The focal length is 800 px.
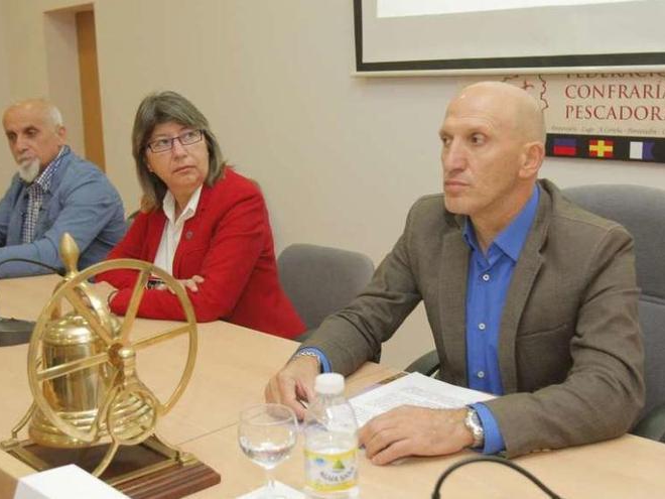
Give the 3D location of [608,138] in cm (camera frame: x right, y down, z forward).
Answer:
(93, -37, 266)

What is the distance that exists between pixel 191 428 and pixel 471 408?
0.51m

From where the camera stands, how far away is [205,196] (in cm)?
241

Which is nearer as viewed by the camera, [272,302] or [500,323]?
[500,323]

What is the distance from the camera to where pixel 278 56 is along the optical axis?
379 cm

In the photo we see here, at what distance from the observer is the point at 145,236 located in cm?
261

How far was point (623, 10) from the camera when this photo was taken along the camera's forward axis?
2524 mm

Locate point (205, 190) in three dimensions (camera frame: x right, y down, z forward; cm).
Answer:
(-38, -18, 242)

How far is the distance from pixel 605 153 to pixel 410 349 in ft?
4.01

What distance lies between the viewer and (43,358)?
4.12 ft

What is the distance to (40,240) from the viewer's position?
2901 mm

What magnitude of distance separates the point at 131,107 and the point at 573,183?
2.92 meters

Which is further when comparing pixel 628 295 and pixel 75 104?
pixel 75 104

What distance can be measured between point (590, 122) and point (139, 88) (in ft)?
9.45

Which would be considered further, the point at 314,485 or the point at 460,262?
the point at 460,262

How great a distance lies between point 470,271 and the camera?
5.69 ft

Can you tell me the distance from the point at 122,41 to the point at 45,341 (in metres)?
3.85

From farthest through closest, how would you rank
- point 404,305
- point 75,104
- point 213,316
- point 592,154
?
point 75,104 > point 592,154 > point 213,316 > point 404,305

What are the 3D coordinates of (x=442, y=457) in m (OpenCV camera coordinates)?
(0.18, 0.34, 1.31)

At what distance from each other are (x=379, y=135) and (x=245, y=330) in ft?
5.01

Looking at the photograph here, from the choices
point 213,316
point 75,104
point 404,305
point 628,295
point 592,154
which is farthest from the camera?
point 75,104

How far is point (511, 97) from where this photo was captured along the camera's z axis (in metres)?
1.64

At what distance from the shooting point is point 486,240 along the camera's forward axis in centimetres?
173
